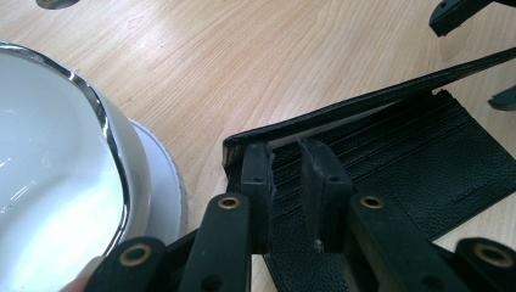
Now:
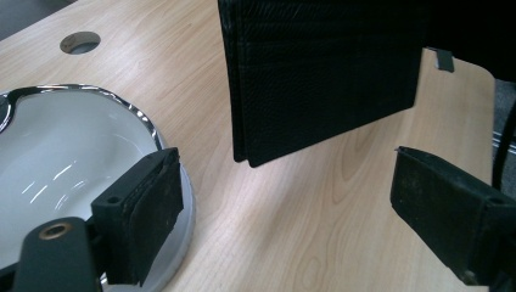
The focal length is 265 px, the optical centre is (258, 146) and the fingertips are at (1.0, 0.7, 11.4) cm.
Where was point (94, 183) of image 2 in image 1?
[50, 183]
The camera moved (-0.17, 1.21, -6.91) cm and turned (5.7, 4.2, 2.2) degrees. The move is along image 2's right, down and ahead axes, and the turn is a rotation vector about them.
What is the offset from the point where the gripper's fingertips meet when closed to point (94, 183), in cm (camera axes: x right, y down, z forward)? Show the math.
Match in image 1: (50, 183)
Lens distortion: small
With the camera's turn undone = (50, 183) rotated by (-5.7, -4.2, -2.2) degrees = (14, 223)
Shift in x = 14 - 94 = -80 px
Pixels from centre = 14 - 258 = -244 px
Depth = (focal length * move right - pixels from centre * move ahead) / shift = (265 * (-0.17) - (-244) * (-6.91)) / (-80) = (-45.05 - 1686.04) / (-80) = -1731.09 / (-80) = 21.6 cm
Right of the camera = (x - centre x) * depth / focal length = (94 - 258) * 21.6 / 265 = -13.4 cm
Down from the camera = (y - centre y) * depth / focal length = (183 - 146) * 21.6 / 265 = 3.0 cm
From the fingertips = (right, down, depth) - fingertips = (-13.4, 3.0, 21.6) - (1.0, 0.7, 11.4) = (-14.4, 2.3, 10.2) cm
Would closing now pinch that exact spot? no
